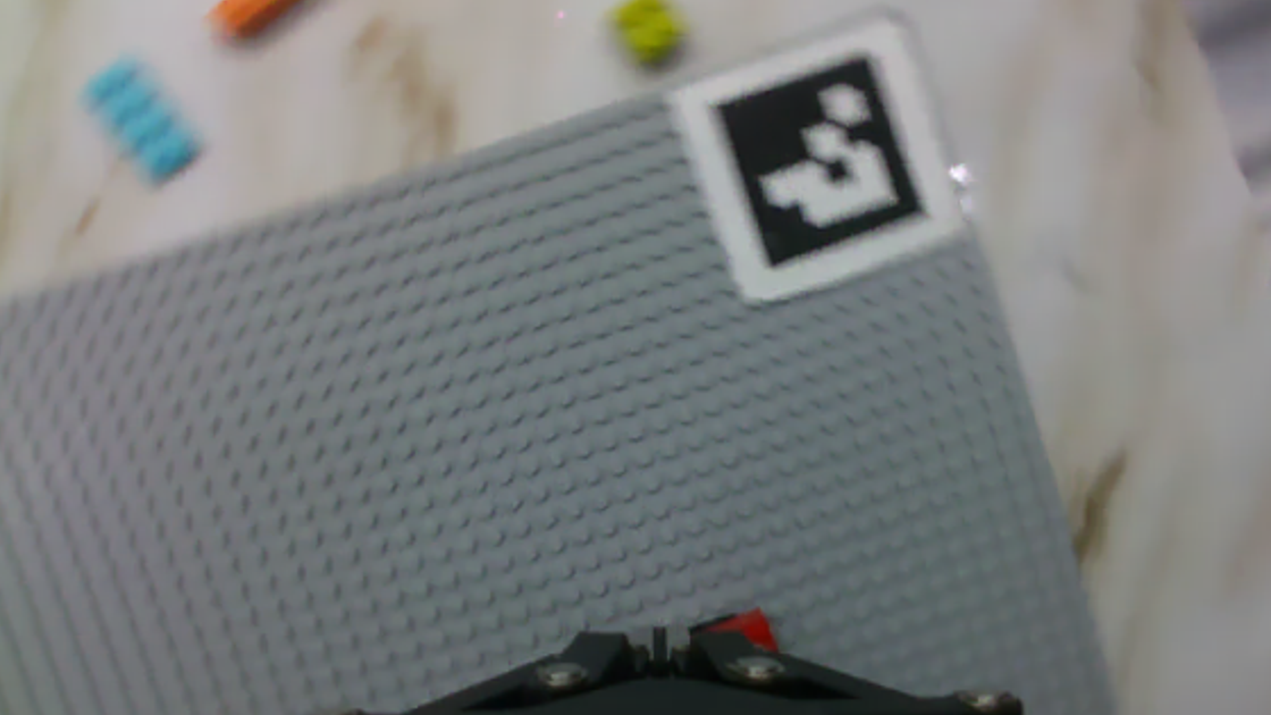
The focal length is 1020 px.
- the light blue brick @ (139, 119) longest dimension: 3.3 cm
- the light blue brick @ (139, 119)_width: 1.9 cm
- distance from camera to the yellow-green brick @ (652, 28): 28.7 cm
